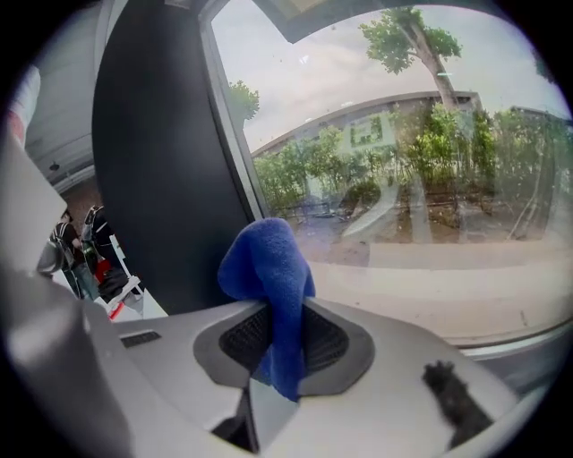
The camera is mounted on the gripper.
What distance separates pixel (299,274) from the blue cloth seen at (270,284)?
0.022 m
Find out if the blue cloth seen at (270,284) is farther than 0.064 m from the camera
Yep
Depth reading at pixel (310,337)?
0.080 m
Am I right that pixel (254,333) is closer to the camera than pixel (243,269), or not?
Yep
What's the depth of pixel (306,345) in this frame?
0.084 m
